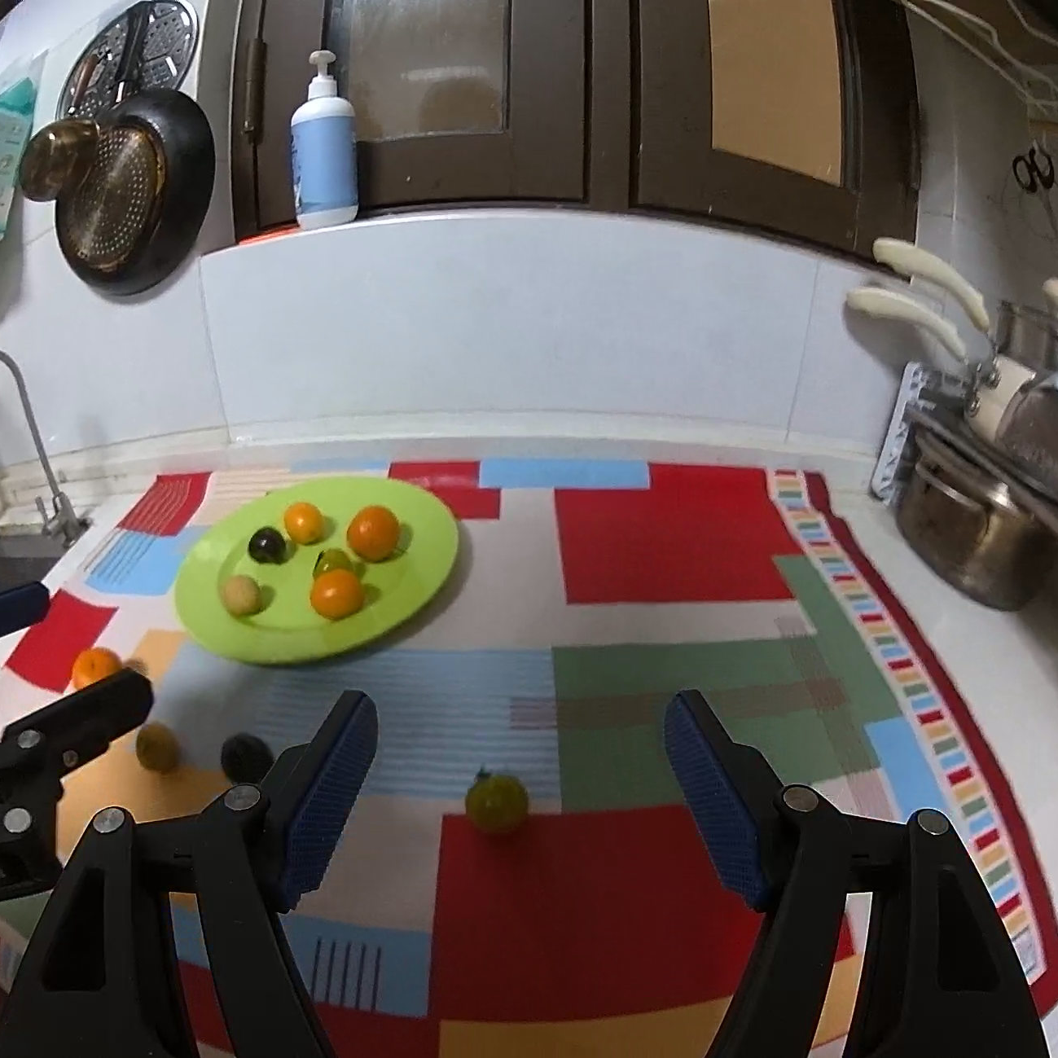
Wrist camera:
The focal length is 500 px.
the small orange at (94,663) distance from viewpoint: 22cm.
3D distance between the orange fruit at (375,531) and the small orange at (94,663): 21cm.
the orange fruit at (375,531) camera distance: 33cm.
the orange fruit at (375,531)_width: 4cm.
